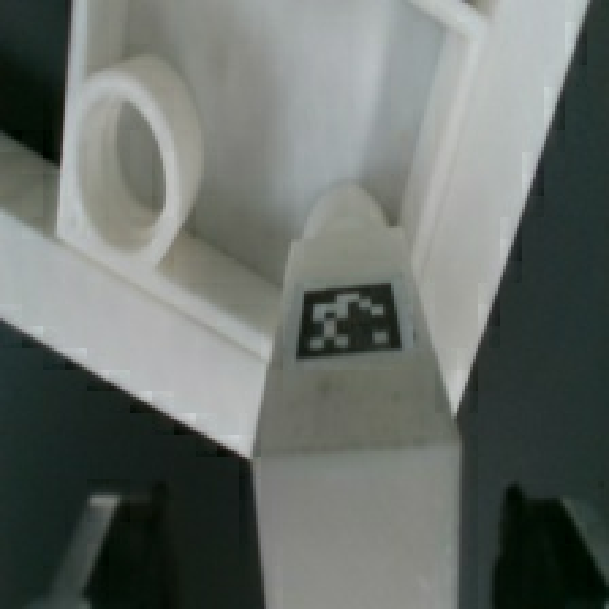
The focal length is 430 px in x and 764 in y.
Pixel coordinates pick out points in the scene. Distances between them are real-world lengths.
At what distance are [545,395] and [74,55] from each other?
0.176m

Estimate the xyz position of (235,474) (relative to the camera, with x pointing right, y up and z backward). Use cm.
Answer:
(-3.2, -4.2, -18.3)

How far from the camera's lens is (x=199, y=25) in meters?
0.145

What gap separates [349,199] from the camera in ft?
0.472

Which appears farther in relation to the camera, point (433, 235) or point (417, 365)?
point (433, 235)

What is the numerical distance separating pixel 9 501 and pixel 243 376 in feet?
0.419

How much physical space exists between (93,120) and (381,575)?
0.390 ft

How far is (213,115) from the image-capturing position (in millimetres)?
151

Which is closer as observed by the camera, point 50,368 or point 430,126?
point 430,126

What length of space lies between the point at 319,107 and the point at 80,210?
80 mm

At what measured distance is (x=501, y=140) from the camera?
0.386ft

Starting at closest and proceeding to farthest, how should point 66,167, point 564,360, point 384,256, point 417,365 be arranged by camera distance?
point 417,365
point 384,256
point 66,167
point 564,360

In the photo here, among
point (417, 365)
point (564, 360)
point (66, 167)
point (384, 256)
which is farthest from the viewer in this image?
point (564, 360)

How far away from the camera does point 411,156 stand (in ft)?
0.490

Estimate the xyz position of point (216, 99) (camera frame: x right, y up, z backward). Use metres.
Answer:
(-0.032, 0.039, -0.150)

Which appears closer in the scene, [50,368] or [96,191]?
[96,191]

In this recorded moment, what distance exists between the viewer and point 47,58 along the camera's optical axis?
0.490ft

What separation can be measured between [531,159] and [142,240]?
118 millimetres

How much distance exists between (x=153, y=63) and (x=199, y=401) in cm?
6.5

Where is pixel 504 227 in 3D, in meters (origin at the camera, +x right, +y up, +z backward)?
(0.055, 0.012, -0.122)

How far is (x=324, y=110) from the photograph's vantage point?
0.486ft

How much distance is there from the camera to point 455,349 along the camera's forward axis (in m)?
0.131

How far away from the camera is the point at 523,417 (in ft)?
0.557
